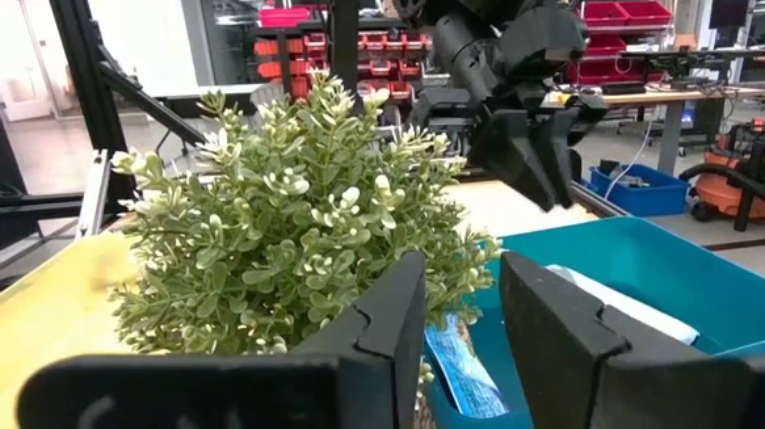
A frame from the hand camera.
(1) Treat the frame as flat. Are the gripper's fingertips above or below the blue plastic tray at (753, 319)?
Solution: above
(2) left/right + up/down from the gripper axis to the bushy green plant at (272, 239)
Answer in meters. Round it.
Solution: left: 0.07 m / down: 0.02 m
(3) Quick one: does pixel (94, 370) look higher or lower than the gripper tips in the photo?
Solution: lower
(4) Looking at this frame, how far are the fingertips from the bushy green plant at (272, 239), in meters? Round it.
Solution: about 0.09 m
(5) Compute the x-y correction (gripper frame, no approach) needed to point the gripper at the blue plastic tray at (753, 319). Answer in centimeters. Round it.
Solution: right: 23 cm / down: 14 cm
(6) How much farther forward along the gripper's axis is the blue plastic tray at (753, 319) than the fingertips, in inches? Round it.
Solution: about 6 in
